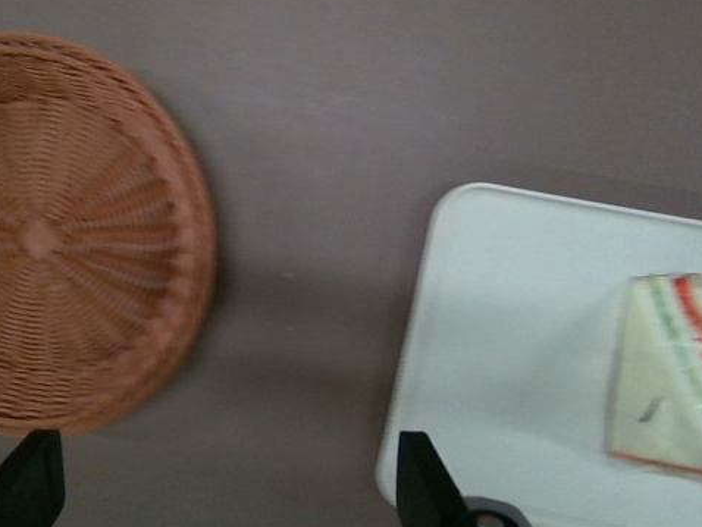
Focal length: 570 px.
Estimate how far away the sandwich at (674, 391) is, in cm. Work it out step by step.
Physical size ~ 13.5 cm
Edge pixels: (674, 276), (674, 469)
Apparent size = 469 - 276 = 193 px
Depth = focal length * physical size / apparent size = 570 * 13.5 / 193 = 39.9 cm
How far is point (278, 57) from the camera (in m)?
0.426
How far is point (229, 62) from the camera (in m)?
0.430
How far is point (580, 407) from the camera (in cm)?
43.7
